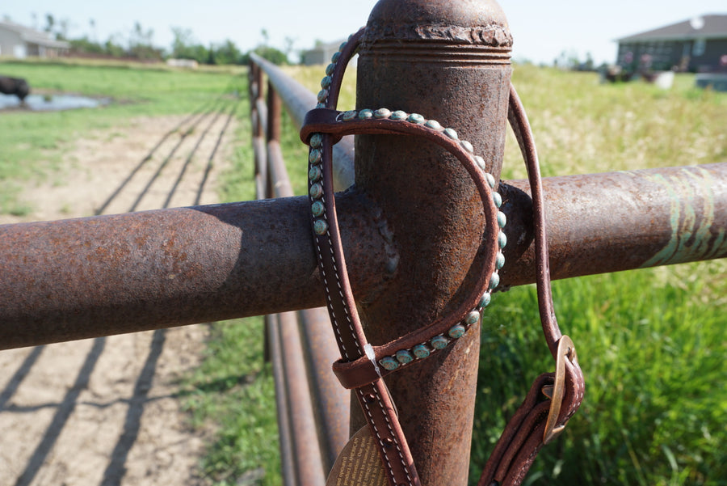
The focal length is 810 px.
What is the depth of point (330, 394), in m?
0.583
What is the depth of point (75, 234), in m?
0.365
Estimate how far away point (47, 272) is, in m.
0.358
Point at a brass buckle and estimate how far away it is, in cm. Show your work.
Position in the image: (558, 388)
Edge pixels: (546, 443), (567, 336)
Size in pixels = sqrt((567 - 546)**2 + (443 - 336)**2) = 109 px
Actual size ~ 5.3 cm
Distance from the camera = focal length * actual size / size in pixels = 810 * 5.3 / 109 = 39.4 cm
